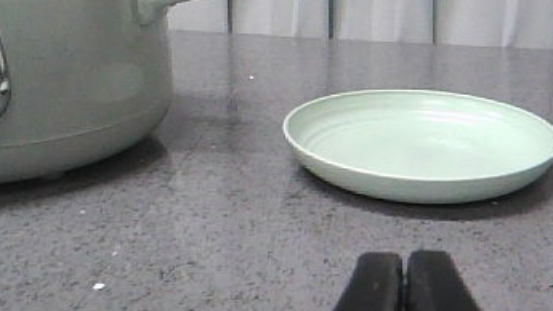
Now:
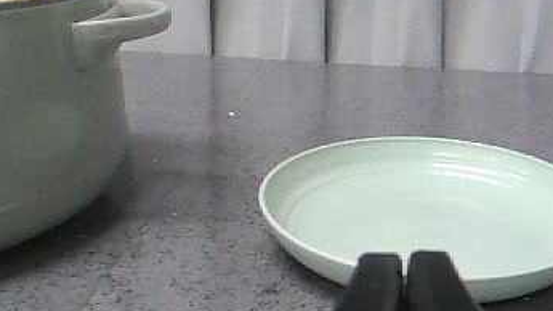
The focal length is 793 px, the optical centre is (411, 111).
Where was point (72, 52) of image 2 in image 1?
[137, 10]
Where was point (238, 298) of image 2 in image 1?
[269, 201]
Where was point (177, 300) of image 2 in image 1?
[222, 201]
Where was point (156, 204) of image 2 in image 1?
[197, 140]
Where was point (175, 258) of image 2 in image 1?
[217, 176]
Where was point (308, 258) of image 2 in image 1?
[325, 171]
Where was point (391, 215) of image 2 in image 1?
[389, 147]
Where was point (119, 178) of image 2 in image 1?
[166, 121]
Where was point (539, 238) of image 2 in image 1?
[507, 161]
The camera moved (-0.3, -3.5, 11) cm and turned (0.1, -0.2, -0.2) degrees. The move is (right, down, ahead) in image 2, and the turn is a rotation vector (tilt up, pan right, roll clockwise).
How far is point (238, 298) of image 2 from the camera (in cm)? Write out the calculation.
In image 1: (269, 201)
Lens distortion: small
Corrected for the turn = (269, 201) rotated by (-0.1, 0.2, 0.2) degrees = (272, 202)
Disparity in y = 202 - 298 = -96 px
Pixels from centre = 202 - 111 = 91 px
Depth = (focal length × move down - pixels from centre × move ahead) / disparity = (793 × (-3.5) - 91 × 11) / (-96) = (-2775.5 - 1001) / (-96) = -3776.5 / (-96) = 39.3 cm
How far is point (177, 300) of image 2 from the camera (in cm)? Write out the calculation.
In image 1: (222, 201)
Lens distortion: small
Corrected for the turn = (222, 201) rotated by (-0.1, 0.2, 0.2) degrees = (225, 202)
Disparity in y = 202 - 300 = -98 px
Pixels from centre = 202 - 111 = 91 px
Depth = (focal length × move down - pixels from centre × move ahead) / disparity = (793 × (-3.5) - 91 × 11) / (-98) = (-2775.5 - 1001) / (-98) = -3776.5 / (-98) = 38.5 cm
